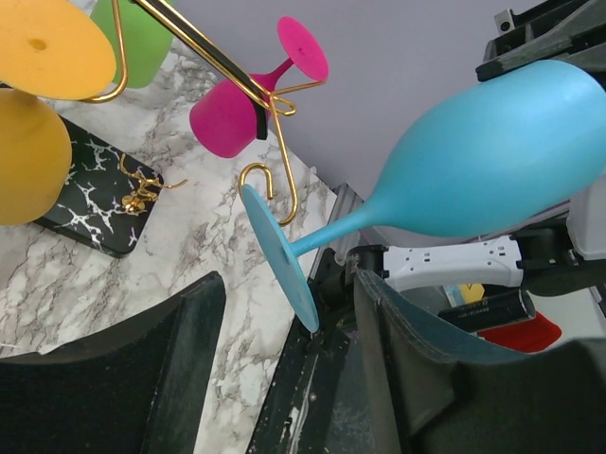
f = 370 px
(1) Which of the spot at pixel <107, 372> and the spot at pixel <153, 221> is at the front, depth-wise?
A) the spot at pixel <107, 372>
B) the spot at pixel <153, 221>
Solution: A) the spot at pixel <107, 372>
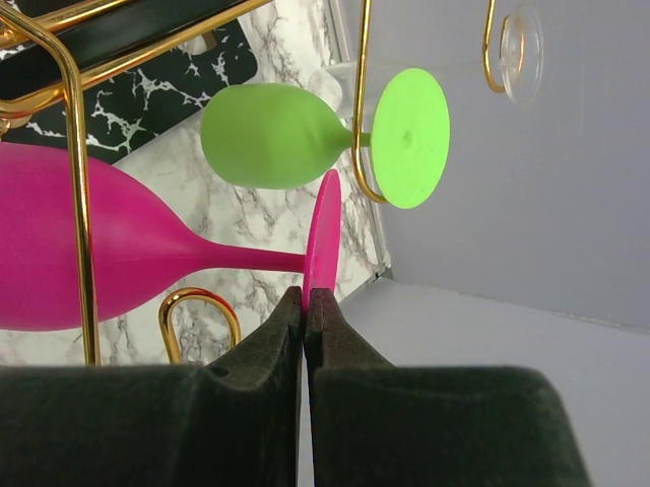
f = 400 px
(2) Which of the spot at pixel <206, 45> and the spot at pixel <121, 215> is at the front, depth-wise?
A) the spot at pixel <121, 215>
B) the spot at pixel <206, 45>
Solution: A) the spot at pixel <121, 215>
